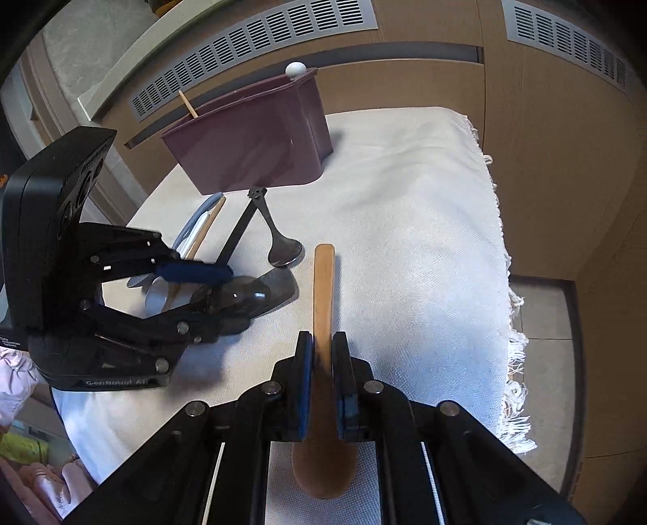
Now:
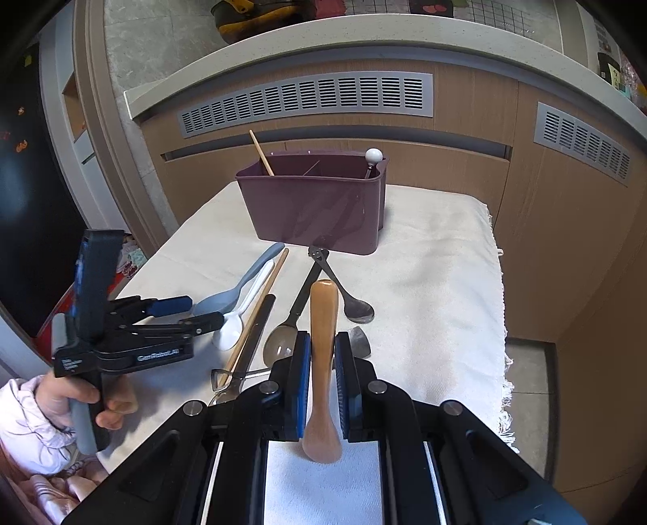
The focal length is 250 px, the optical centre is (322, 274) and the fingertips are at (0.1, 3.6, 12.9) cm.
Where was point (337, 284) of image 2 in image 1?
[270, 221]
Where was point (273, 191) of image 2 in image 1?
[199, 138]
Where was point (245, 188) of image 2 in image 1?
[172, 144]
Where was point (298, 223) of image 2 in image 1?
[240, 169]
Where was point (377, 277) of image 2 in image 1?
[321, 206]
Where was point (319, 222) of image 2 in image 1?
[260, 162]
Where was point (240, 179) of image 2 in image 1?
[165, 137]
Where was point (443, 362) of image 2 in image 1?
[415, 304]
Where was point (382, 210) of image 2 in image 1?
[324, 131]
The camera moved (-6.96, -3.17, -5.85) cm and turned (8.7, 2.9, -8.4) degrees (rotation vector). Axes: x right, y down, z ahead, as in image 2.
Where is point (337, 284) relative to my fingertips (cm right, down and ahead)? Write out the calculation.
In image 1: (270, 221)
Lens distortion: small
Without the rotation = (270, 221) rotated by (-8.7, -2.9, 8.4) degrees = (263, 251)
Parallax in x = 263 - 337 = -74 px
Pixels from centre = 263 - 322 = -59 px
Depth = (focal length · move right - pixels from centre · move ahead) / parallax = (250 · (-6.96) - (-59) · (-5.85)) / (-74) = (-1740 - 345.15) / (-74) = -2085.15 / (-74) = 28.2 cm
Right of the camera = (x - centre x) · depth / focal length = (337 - 322) · 28.2 / 250 = 1.7 cm
Down from the camera = (y - centre y) · depth / focal length = (284 - 274) · 28.2 / 250 = 1.1 cm
From the fingertips = (right, down, depth) - fingertips = (1.7, 1.1, 28.2) - (0.1, 3.6, 12.9) = (1.6, -2.5, 15.3) cm
Between the fingers? no
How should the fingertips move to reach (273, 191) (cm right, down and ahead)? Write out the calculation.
In image 1: (199, 138)
Lens distortion: too large to triangulate
Depth by eye ≈ 28.5 cm
Right of the camera ≈ -5.8 cm
Down from the camera ≈ -10.0 cm
From the fingertips = (right, down, depth) - fingertips = (-5.8, -10.0, 28.5) - (0.1, 3.6, 12.9) = (-5.9, -13.6, 15.6) cm
Between the fingers? no
